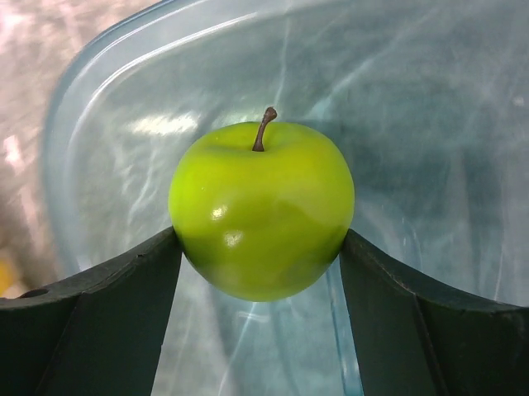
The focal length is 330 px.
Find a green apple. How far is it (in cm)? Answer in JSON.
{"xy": [261, 202], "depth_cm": 11.5}
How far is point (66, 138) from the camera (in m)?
0.232
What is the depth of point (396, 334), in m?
0.080
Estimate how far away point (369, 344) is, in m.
0.102
